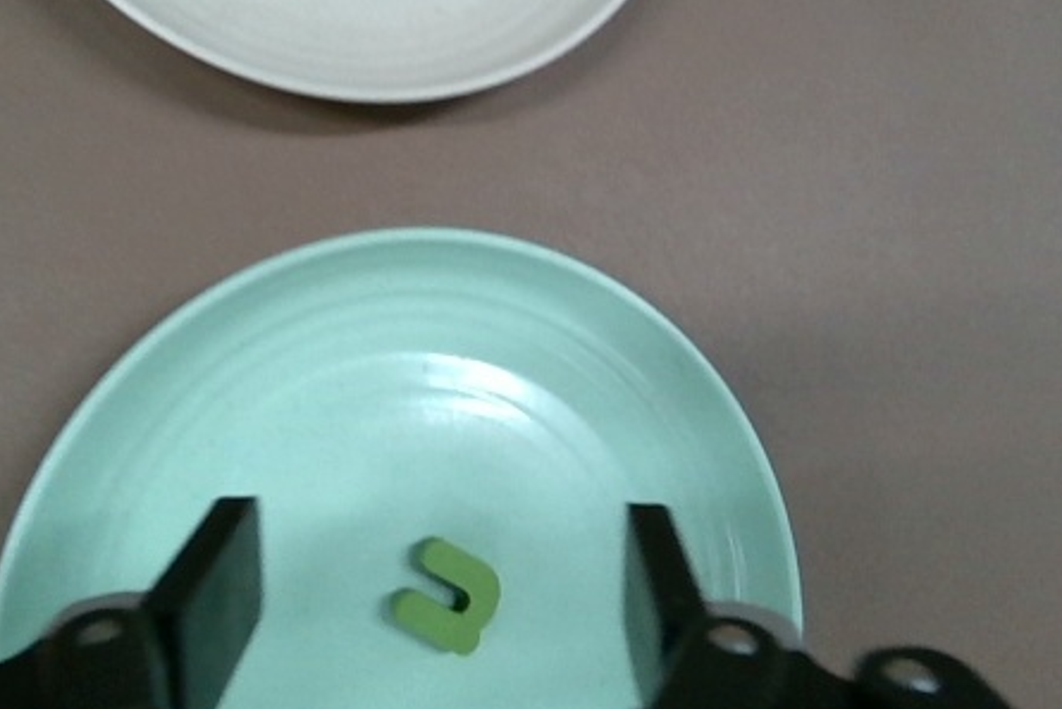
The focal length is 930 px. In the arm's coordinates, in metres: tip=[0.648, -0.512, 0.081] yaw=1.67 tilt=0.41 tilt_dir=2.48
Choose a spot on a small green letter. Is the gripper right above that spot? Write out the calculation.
Small green letter: pixel (476, 588)
Where the gripper would land: (373, 521)
Gap right in the picture ≈ 0.024 m
Gap up in the picture ≈ -0.017 m
Picture right, in the arm's axes = (cos(yaw), sin(yaw)) = (cos(1.67), sin(1.67)) = (-0.099, 0.995)
Picture up, in the arm's axes = (-sin(yaw), cos(yaw)) = (-0.995, -0.099)
Move = gap right * picture right + gap up * picture up = 0.024 * (-0.099, 0.995) + (-0.017) * (-0.995, -0.099) = (0.015, 0.026) m
Target = tip + move = (0.648, -0.512) + (0.015, 0.026) = (0.663, -0.486) m
Distance to move = sqrt(0.015^2 + 0.026^2) = 0.030 m
Lined up (within 0.02 m)? 0.030 >= 0.02, so no
